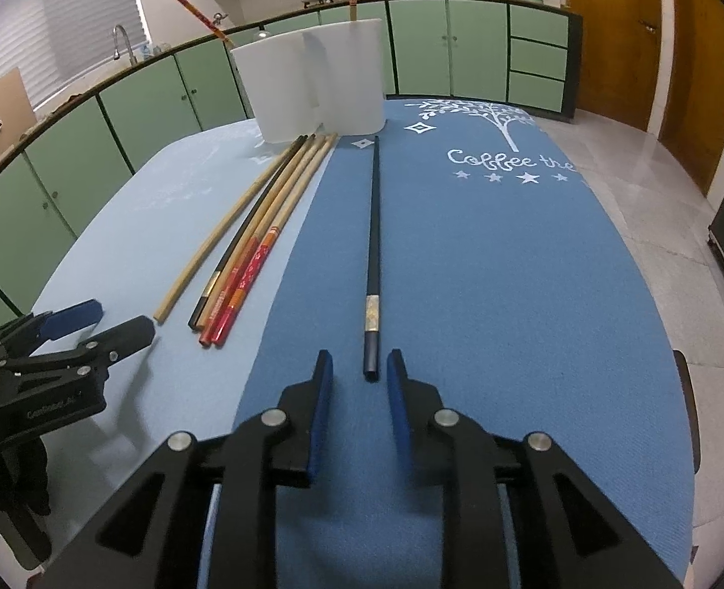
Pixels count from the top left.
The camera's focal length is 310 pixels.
Work out how far the spot at 355,173 is from the camera's viewpoint.
A. 13 centimeters
B. 24 centimeters
C. 8 centimeters
D. 42 centimeters
Answer: B
Is the spot at 533,381 located more distant from the camera compared to the spot at 282,71?
A. Yes
B. No
Answer: B
Need depth of the spot at 439,448 from the camera.
A. 4 centimeters
B. 7 centimeters
Answer: B
Compute the depth of the spot at 186,181 in camera coordinates.
A. 16 centimeters
B. 29 centimeters
C. 9 centimeters
D. 5 centimeters
Answer: B
Range to the spot at 236,324?
A. 16 centimeters
B. 11 centimeters
C. 23 centimeters
Answer: A
